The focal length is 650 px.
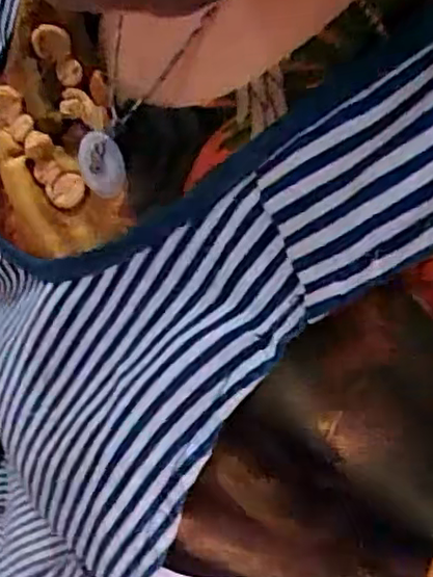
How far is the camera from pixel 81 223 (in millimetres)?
222

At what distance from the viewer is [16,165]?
0.23m

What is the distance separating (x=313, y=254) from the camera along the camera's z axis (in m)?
0.14

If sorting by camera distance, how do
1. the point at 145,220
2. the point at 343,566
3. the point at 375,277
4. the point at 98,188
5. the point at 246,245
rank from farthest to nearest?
the point at 98,188
the point at 145,220
the point at 343,566
the point at 246,245
the point at 375,277

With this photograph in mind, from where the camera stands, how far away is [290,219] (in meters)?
0.14

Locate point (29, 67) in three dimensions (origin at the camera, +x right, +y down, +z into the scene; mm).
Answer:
(-65, -76, 228)

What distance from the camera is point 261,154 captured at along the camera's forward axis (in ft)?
0.49

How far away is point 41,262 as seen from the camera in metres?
0.21

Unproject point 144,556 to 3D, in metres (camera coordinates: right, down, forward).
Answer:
(-0.023, 0.086, 0.202)

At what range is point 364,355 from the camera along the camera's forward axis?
0.14 metres

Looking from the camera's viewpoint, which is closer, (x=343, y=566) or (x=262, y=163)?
(x=262, y=163)

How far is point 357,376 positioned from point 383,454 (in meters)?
0.02

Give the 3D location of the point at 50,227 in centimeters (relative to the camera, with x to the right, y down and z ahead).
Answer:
(-5.6, -2.1, 22.0)

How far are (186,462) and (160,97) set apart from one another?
10.3 cm

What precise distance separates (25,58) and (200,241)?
110 mm

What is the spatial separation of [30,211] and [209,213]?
0.09 meters

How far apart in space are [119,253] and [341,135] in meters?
0.08

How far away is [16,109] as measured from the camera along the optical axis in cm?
22.9

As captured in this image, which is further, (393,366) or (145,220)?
(145,220)

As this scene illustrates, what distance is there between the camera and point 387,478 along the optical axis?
141mm

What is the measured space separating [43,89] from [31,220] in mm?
47

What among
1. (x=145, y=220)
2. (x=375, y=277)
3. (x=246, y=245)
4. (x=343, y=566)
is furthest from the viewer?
(x=145, y=220)

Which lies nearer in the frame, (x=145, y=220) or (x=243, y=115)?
(x=243, y=115)
